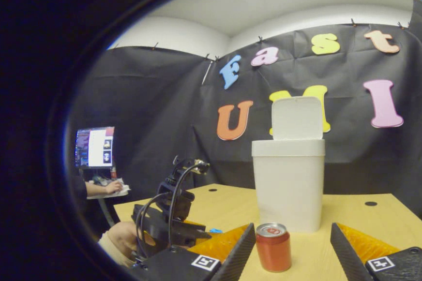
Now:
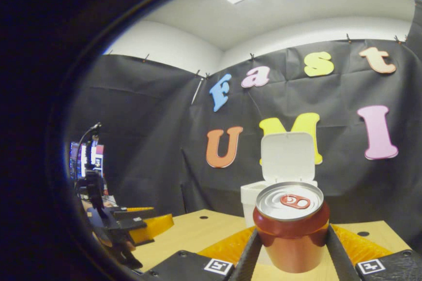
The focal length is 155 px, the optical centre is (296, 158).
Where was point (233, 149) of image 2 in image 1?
[243, 122]
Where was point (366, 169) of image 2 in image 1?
[373, 136]
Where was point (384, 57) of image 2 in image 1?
[387, 39]
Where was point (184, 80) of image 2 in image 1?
[193, 63]
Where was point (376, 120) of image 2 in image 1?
[382, 92]
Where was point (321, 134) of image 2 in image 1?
[328, 104]
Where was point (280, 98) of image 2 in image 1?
[289, 73]
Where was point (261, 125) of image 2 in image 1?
[271, 97]
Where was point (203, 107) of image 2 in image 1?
[213, 86]
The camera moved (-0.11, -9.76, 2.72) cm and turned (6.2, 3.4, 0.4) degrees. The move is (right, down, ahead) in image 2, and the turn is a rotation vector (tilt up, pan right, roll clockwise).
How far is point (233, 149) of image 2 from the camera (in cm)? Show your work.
Same point in image 1: (243, 122)
Lens distortion: too large to triangulate
Depth ~ 91.5 cm
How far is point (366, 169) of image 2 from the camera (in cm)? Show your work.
Same point in image 1: (373, 136)
Lens distortion: too large to triangulate
Depth ~ 66.4 cm
